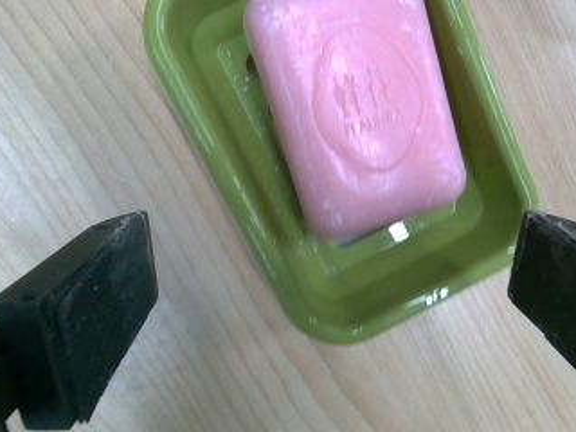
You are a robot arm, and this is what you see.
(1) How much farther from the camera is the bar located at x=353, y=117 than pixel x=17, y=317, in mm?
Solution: The gap is 53 mm.
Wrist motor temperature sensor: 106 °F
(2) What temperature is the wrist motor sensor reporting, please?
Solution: 106 °F
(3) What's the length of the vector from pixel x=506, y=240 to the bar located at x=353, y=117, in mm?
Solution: Somewhere around 67 mm.
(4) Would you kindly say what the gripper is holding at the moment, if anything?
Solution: Nothing; its jaws are open.
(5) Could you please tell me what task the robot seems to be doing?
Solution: The gripper seems to be reaching toward a pink bar of soap in a green dish, perhaps to pick it up.
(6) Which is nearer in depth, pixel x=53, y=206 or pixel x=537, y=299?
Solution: Pixel x=537, y=299 sits closer.
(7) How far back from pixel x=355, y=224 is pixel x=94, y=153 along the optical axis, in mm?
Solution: Close to 34 mm.
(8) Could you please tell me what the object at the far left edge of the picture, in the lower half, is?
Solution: It is one of the gripper's black jaws.
